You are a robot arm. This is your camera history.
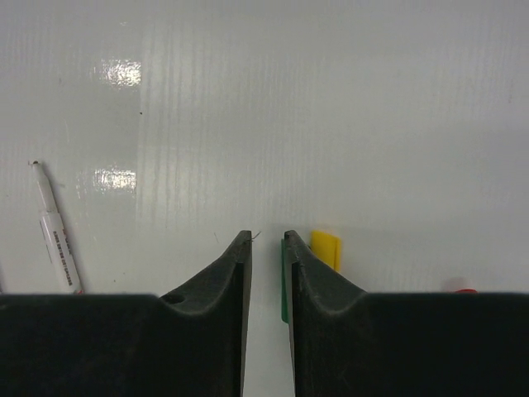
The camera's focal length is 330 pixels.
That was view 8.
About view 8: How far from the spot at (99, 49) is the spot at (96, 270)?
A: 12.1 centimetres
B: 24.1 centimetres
A: 12.1 centimetres

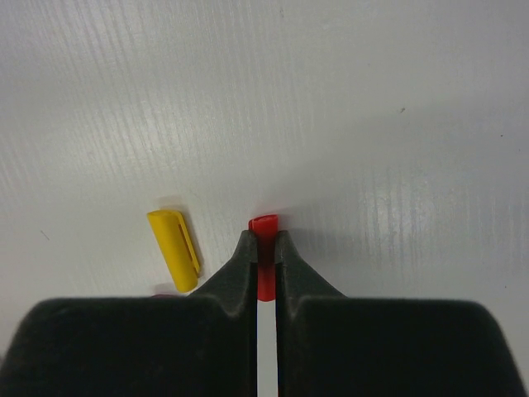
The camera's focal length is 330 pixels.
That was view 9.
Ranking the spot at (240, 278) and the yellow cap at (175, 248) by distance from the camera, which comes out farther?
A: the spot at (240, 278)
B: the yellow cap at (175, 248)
B: the yellow cap at (175, 248)

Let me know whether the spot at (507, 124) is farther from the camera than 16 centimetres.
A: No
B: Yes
A: No

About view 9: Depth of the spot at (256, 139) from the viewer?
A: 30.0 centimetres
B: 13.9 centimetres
B: 13.9 centimetres

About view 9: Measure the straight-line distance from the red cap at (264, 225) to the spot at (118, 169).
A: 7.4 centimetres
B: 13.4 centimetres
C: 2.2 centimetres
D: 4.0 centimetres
A: 7.4 centimetres

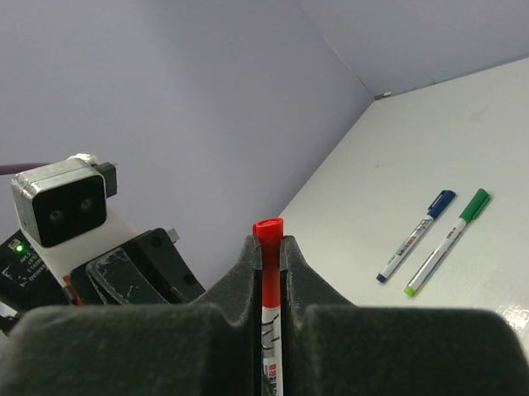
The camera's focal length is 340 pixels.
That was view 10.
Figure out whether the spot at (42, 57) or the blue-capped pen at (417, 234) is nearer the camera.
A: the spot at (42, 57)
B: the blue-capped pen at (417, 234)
B: the blue-capped pen at (417, 234)

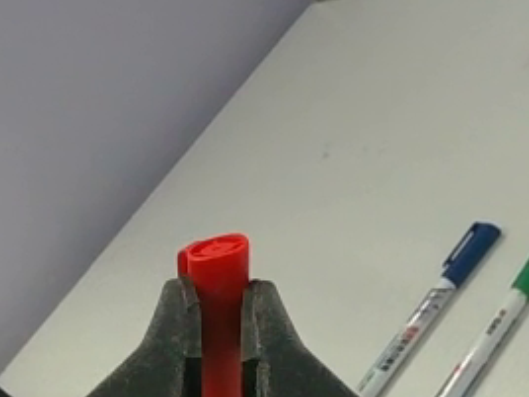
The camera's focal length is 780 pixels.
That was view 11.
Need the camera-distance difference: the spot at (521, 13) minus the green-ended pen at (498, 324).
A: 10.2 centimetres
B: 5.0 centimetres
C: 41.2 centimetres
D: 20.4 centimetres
D: 20.4 centimetres

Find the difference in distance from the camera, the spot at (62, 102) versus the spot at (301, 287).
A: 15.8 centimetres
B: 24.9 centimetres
B: 24.9 centimetres

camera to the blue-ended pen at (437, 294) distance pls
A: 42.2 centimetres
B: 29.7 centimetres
A: 42.2 centimetres

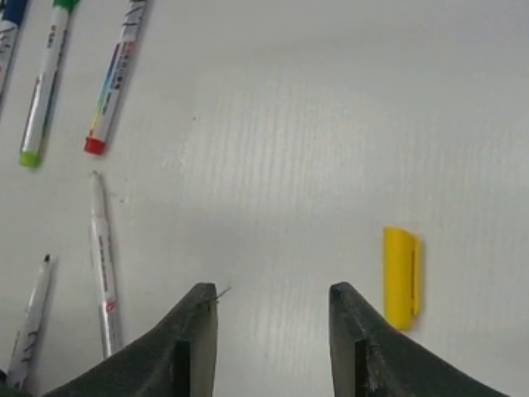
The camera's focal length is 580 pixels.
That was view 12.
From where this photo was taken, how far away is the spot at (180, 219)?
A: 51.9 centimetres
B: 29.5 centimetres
B: 29.5 centimetres

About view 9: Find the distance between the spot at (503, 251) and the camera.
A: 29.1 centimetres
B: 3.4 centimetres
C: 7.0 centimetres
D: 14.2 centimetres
D: 14.2 centimetres

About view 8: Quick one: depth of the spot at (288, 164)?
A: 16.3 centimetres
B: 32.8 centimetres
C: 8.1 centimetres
A: 16.3 centimetres

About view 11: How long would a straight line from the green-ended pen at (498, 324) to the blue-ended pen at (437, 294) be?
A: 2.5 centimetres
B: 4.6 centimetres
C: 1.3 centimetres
B: 4.6 centimetres

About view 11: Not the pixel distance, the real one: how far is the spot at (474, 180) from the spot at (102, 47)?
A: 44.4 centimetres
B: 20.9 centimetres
A: 44.4 centimetres

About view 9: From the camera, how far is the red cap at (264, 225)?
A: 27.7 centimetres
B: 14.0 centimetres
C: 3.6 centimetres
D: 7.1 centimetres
B: 14.0 centimetres

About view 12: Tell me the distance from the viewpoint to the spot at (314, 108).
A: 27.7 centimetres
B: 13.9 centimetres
A: 27.7 centimetres

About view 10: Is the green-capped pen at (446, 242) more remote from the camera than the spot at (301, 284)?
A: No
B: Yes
B: Yes

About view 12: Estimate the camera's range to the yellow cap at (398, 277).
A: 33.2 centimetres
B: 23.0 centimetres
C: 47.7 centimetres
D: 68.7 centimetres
B: 23.0 centimetres

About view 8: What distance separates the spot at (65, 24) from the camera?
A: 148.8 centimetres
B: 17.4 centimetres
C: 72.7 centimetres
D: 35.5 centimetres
B: 17.4 centimetres

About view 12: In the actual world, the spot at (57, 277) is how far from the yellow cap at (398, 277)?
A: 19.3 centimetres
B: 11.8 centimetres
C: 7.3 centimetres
A: 19.3 centimetres

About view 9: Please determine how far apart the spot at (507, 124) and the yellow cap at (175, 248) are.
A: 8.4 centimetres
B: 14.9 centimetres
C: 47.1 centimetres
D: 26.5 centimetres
B: 14.9 centimetres

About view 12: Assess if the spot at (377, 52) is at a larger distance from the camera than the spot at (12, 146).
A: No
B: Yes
A: No

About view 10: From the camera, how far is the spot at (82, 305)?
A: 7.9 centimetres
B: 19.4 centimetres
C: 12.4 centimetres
B: 19.4 centimetres

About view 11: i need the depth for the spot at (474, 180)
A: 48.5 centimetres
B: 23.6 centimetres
A: 48.5 centimetres

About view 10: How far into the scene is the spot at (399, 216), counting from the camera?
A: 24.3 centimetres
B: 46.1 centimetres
B: 46.1 centimetres

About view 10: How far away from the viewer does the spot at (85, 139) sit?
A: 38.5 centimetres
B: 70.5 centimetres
B: 70.5 centimetres

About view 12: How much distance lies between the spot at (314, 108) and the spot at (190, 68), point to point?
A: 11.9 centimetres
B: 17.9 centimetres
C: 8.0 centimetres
C: 8.0 centimetres

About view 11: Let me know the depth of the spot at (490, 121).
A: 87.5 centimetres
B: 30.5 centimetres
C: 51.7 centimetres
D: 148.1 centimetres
C: 51.7 centimetres

